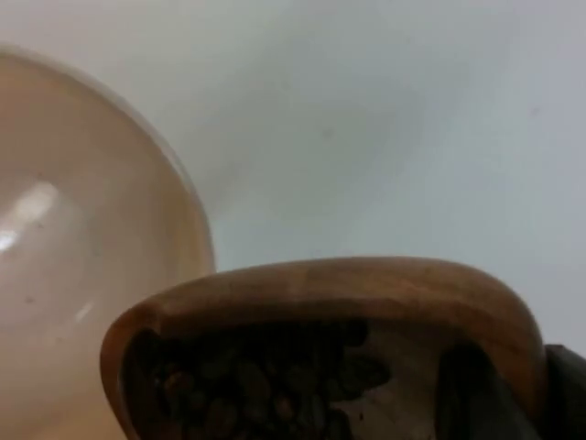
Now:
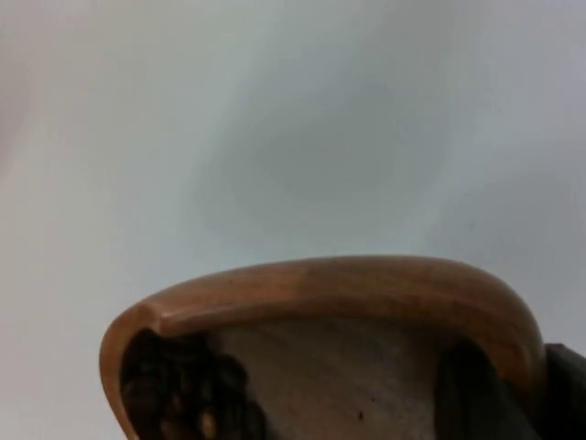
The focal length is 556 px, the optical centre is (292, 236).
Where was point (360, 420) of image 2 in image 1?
moved
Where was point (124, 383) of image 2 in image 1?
moved
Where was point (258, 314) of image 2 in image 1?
moved
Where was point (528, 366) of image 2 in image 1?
on the gripper
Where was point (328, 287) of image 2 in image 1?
moved
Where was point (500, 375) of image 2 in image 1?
on the gripper
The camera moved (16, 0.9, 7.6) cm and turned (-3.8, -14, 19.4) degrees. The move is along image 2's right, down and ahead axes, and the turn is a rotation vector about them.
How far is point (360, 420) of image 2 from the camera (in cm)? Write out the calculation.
Match in image 1: it moved, so can't triangulate
Estimated depth ≈ 12.6 cm
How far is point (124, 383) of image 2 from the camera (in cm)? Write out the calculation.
Match in image 1: it moved, so can't triangulate
Estimated depth ≈ 12.4 cm
